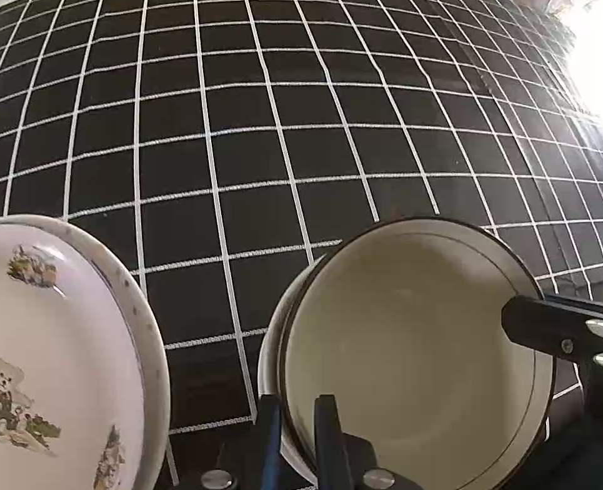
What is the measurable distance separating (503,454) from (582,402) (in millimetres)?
190

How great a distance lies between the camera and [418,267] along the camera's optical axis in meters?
0.148

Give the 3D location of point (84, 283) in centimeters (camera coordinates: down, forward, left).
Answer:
(1.6, 16.5, 10.6)

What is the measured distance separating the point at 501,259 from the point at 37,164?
29.2cm

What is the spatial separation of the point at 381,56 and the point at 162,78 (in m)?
0.199

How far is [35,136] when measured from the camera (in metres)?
0.236

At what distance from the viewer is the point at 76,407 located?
6.09 inches

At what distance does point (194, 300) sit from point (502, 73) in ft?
1.352

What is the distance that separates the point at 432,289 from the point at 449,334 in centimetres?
2.1

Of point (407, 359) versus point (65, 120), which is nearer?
point (407, 359)

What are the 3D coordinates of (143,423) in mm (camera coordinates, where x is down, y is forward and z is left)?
(73, 139, 67)

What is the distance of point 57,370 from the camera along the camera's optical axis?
16.0 cm

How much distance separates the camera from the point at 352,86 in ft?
0.998

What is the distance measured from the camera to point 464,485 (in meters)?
0.119

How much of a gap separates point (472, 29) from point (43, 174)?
491 mm

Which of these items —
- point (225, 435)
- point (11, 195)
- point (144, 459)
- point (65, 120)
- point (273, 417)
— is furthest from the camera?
point (65, 120)

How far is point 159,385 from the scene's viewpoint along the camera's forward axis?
0.496 feet

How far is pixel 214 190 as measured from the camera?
24.2cm

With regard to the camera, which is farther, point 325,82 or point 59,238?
point 325,82

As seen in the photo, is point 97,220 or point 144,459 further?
point 97,220

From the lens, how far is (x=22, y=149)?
0.755 ft

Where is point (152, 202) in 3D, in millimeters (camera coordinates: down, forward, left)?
(-29, 231, 94)

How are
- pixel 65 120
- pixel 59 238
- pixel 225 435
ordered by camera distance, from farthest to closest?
pixel 65 120 → pixel 225 435 → pixel 59 238
